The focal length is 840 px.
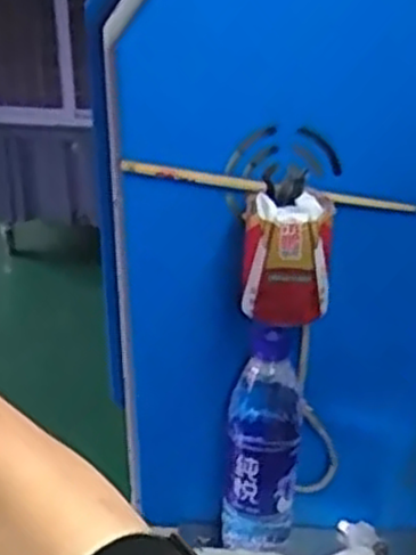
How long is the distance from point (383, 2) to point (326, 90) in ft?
0.300

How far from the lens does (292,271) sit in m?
0.620

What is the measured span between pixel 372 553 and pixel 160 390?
24.4 centimetres

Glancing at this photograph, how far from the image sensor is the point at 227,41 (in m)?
0.885

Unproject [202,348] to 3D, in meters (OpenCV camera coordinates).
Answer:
(-0.005, 0.061, 0.721)

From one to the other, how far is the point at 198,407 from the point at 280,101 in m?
0.309

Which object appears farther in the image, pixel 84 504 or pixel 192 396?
pixel 192 396

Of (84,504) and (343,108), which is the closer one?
(84,504)

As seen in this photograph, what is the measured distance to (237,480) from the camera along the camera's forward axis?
2.327 ft

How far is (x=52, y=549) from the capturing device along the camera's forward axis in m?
0.311

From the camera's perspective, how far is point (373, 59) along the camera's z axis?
30.00 inches

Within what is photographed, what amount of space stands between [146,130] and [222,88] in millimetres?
98

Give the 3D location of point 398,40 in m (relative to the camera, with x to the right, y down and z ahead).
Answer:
(0.160, -0.196, 0.741)

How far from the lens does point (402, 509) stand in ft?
2.635

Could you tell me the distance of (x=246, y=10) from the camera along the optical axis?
0.865 meters

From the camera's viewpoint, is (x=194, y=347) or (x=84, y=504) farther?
(x=194, y=347)

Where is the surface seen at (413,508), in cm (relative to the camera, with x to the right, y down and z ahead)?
(20.3, 22.7, 80.3)

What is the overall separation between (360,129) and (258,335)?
221 mm

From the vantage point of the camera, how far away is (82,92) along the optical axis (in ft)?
9.524

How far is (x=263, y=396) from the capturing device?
0.715m

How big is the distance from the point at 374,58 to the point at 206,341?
0.285 m
